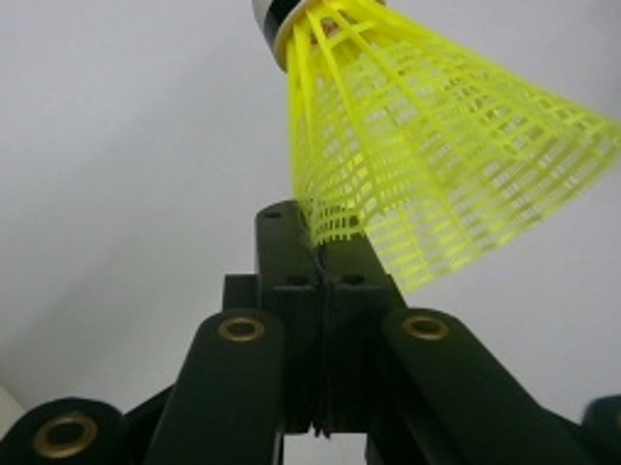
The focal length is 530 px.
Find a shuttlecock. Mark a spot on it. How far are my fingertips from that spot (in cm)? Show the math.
Where the fingertips would meet: pixel (287, 244), depth ≈ 10.8 cm
Shuttlecock: pixel (429, 182), depth ≈ 9.5 cm
Ahead = object depth - fingertip depth = 9.5 - 10.8 = -1.3 cm
Right of the fingertips ≈ 2.5 cm
Down from the fingertips ≈ -1.1 cm
Total distance = sqrt(ahead^2 + right^2 + down^2) = sqrt((-1.3)^2 + 2.5^2 + (-1.1)^2) = 3.0 cm
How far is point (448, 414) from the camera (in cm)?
6.1
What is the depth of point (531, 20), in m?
0.287
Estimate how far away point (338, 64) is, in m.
0.100
